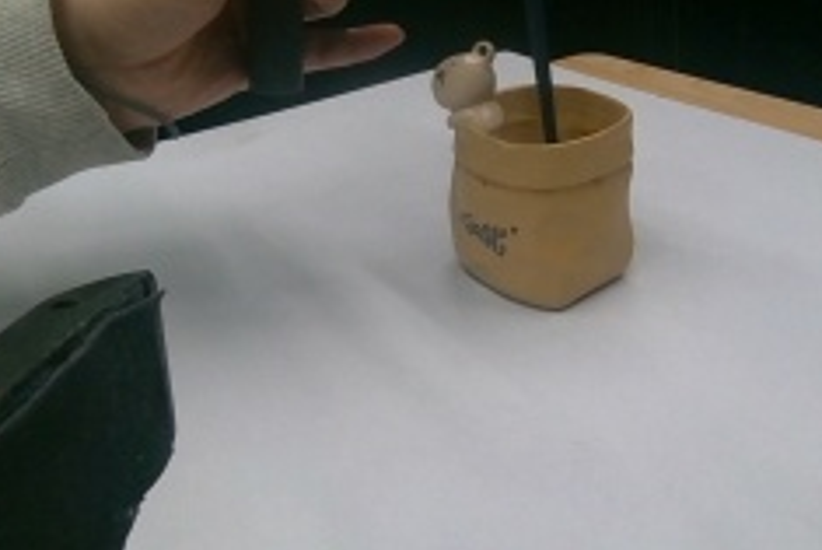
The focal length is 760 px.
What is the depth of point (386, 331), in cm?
32.7
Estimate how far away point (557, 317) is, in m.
0.326
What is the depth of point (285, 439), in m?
0.273
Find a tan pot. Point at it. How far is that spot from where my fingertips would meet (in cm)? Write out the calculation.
Where the fingertips would meet: pixel (527, 290), depth ≈ 11.2 cm
Tan pot: pixel (536, 194), depth ≈ 30.4 cm
Ahead = object depth − fingertip depth = 30.4 − 11.2 = 19.2 cm
Right of the fingertips ≈ 1.9 cm
Down from the fingertips ≈ -2.7 cm
Total distance = √(ahead² + right² + down²) = √(19.2² + 1.9² + (-2.7)²) = 19.5 cm
